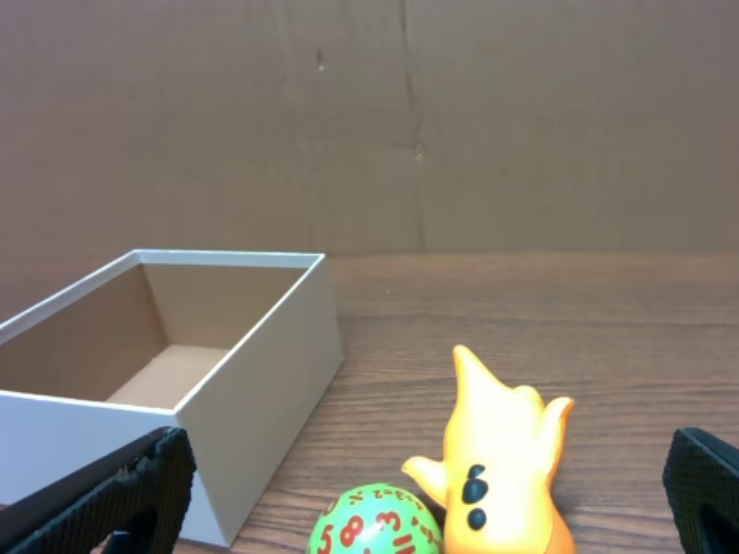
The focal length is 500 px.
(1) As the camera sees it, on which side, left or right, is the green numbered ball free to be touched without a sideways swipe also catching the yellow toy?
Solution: left
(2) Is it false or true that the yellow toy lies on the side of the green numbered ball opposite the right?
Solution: false
